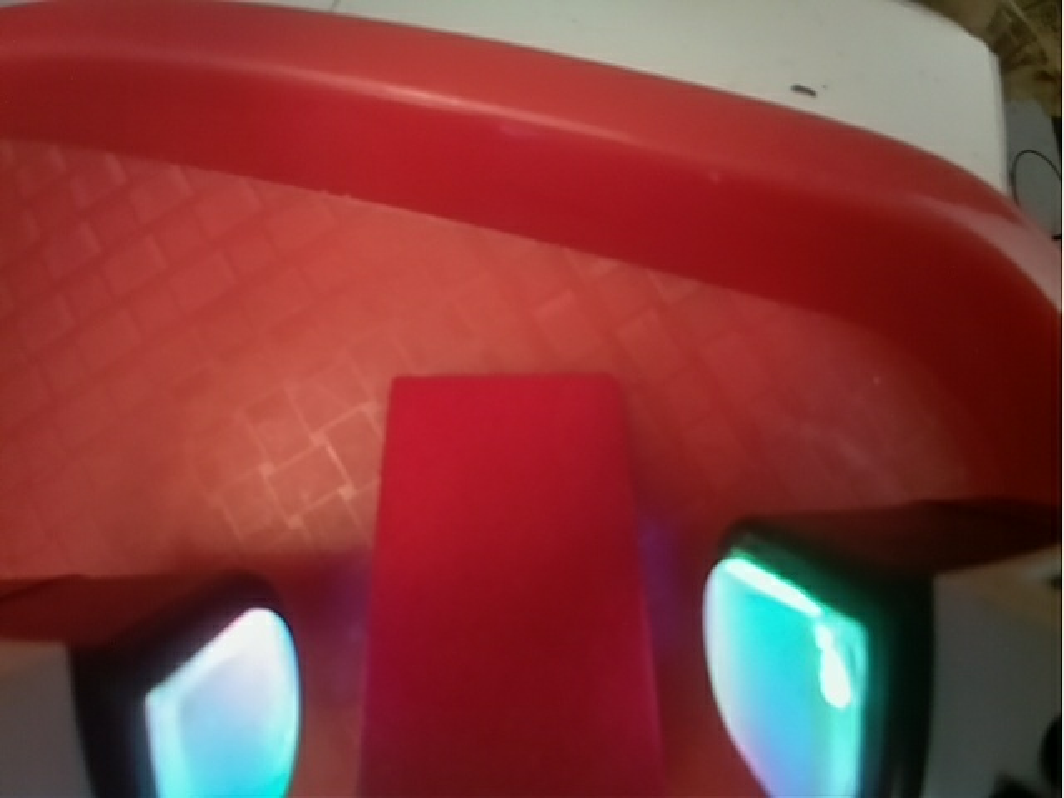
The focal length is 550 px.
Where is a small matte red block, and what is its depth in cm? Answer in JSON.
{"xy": [511, 664], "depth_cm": 5.7}
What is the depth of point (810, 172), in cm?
6.3
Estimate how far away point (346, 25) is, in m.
0.07
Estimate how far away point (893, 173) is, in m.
0.06
